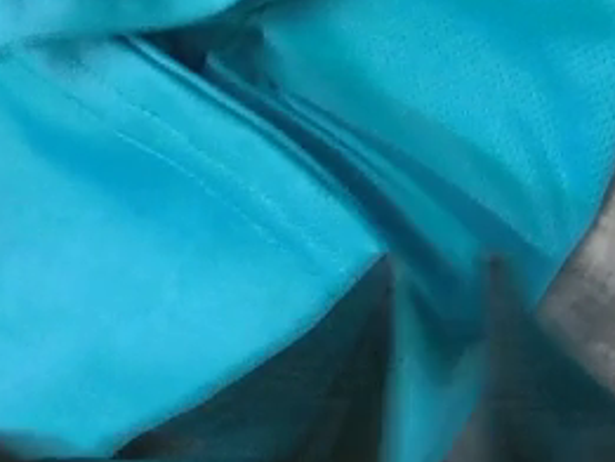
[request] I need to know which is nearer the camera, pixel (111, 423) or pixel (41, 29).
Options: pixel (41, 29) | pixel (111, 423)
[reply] pixel (41, 29)
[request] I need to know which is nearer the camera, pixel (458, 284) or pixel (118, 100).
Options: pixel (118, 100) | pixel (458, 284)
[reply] pixel (458, 284)
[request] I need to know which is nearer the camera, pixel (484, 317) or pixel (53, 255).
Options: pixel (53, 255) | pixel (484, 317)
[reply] pixel (484, 317)
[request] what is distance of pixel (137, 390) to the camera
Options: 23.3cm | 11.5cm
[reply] 23.3cm
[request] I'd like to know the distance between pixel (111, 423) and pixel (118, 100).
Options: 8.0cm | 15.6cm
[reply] 8.0cm
